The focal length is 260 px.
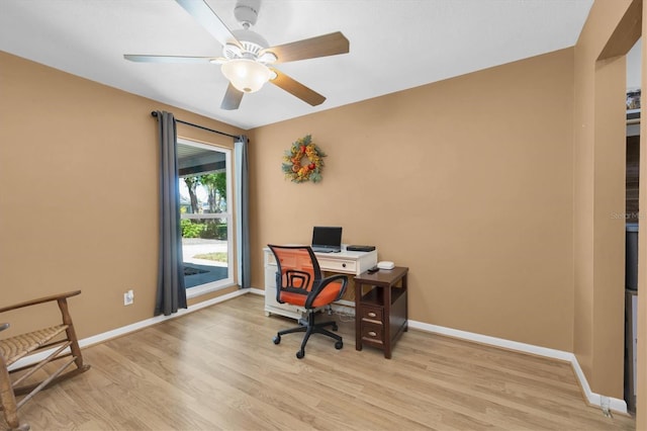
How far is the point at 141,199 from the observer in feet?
9.41

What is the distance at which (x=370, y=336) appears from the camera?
2309 millimetres

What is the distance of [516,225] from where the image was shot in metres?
2.28

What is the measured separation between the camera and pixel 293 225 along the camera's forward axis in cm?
363

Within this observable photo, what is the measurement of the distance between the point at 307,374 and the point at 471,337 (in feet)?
5.13

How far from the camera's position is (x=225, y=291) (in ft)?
12.3

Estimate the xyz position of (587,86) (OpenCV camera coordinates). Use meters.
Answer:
(1.76, -0.86, 1.75)

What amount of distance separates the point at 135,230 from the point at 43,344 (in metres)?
1.29

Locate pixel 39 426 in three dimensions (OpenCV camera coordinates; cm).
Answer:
(-168, 125, 156)

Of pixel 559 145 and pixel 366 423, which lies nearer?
pixel 366 423

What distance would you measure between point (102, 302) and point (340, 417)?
8.17 feet

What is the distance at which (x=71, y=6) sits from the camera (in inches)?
64.2

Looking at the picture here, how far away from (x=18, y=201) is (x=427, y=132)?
3608mm

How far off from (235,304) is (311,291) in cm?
177

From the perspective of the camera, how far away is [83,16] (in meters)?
1.71

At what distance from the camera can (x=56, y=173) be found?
7.55 feet

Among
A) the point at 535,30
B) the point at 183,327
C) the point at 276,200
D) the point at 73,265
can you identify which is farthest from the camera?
the point at 276,200

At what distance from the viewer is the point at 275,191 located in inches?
149

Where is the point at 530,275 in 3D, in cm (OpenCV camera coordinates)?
(175, 51, 222)

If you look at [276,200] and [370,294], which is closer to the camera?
[370,294]

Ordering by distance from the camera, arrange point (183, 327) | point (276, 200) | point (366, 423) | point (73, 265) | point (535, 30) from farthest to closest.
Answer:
1. point (276, 200)
2. point (183, 327)
3. point (73, 265)
4. point (535, 30)
5. point (366, 423)

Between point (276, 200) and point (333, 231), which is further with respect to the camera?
point (276, 200)

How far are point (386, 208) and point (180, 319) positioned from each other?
8.88 ft
